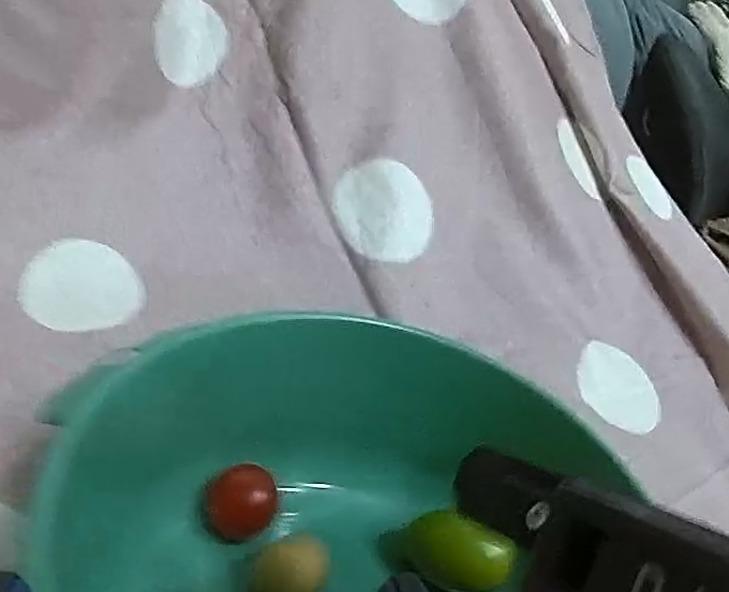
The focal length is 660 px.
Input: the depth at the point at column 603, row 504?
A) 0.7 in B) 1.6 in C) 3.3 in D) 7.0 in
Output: C
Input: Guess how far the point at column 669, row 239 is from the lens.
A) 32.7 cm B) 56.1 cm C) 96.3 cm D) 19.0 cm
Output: B
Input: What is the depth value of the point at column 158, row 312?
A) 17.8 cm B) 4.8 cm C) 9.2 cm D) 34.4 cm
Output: D
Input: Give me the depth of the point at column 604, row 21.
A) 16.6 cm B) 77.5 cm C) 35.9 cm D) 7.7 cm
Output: B
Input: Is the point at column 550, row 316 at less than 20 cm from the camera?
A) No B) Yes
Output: A
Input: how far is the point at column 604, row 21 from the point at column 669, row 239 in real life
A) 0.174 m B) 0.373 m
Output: B
